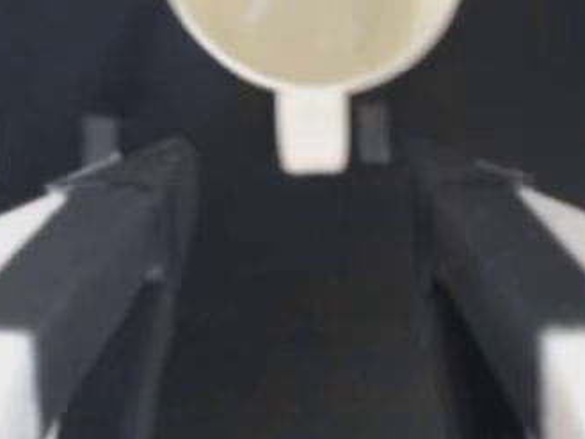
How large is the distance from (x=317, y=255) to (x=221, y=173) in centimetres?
4.1

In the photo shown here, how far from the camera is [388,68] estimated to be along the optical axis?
11.25 inches

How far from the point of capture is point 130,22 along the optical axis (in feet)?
1.20

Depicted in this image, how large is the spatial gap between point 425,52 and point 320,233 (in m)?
0.07

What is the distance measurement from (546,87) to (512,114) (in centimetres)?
1.5

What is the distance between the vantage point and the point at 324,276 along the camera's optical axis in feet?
1.22

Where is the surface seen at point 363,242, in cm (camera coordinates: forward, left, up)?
(37.2, -2.3, -0.8)

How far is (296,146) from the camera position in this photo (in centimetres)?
30.0

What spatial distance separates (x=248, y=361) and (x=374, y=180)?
7.2cm

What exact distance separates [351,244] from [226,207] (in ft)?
0.14

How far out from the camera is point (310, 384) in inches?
14.62

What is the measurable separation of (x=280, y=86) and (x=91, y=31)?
0.10m

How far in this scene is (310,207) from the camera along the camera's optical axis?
371 mm

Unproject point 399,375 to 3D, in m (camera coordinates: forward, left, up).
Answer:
(0.373, -0.035, -0.051)

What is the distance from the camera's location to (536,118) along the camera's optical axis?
0.38m

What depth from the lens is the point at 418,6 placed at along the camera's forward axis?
1.064 ft

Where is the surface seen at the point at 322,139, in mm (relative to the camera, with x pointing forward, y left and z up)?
(299, -8, 21)

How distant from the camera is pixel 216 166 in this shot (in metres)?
0.37
